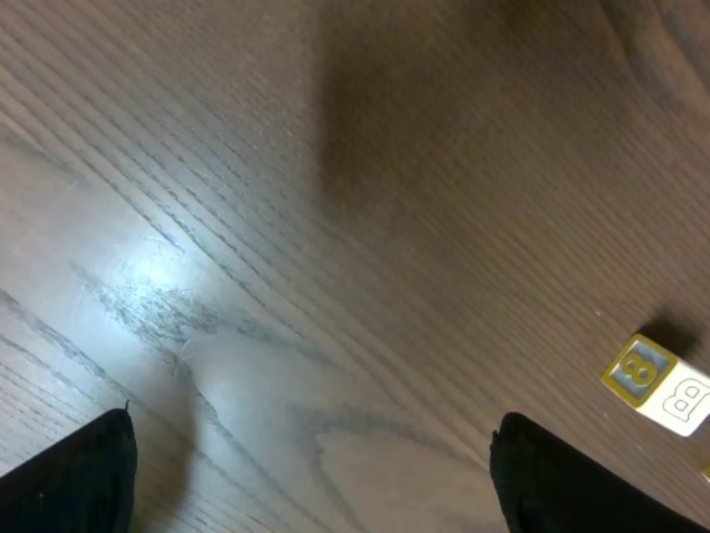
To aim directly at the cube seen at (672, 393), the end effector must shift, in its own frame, down.
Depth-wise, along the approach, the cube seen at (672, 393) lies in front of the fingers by 9 centimeters.
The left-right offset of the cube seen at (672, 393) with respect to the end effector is 16 centimeters right.
